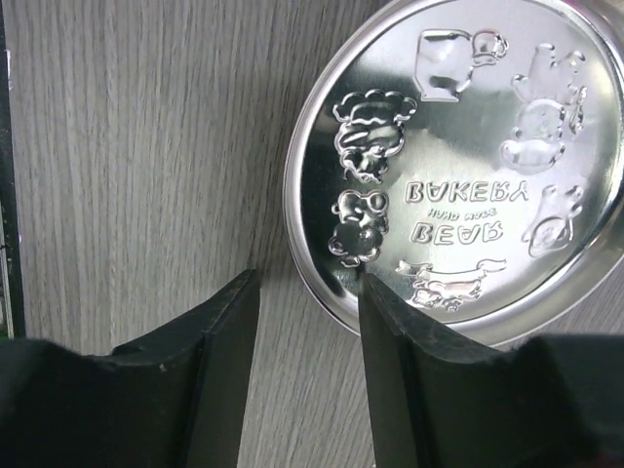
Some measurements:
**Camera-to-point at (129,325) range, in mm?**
153 mm.

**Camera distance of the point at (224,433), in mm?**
The point at (224,433) sits about 94 mm away.

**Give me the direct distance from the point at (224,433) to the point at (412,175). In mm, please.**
About 98 mm.

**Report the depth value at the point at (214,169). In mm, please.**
It's roughly 134 mm from the lens.

